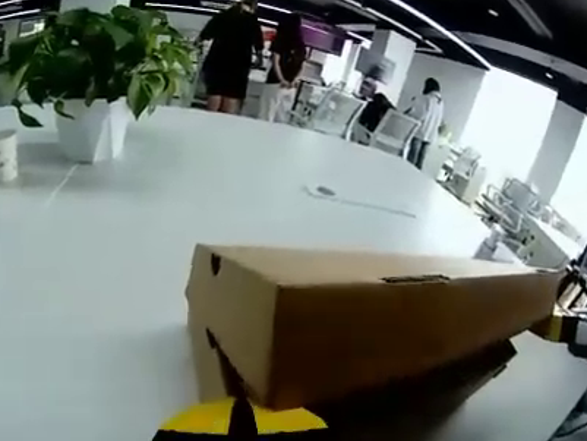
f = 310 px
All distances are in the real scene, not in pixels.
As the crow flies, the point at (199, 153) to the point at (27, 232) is 41.3 cm.
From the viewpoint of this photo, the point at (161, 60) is 48.3 cm away.
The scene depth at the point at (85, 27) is 31.5 cm.
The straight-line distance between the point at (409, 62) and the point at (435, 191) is 653.0 cm.
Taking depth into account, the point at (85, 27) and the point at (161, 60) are 17.7 cm apart.
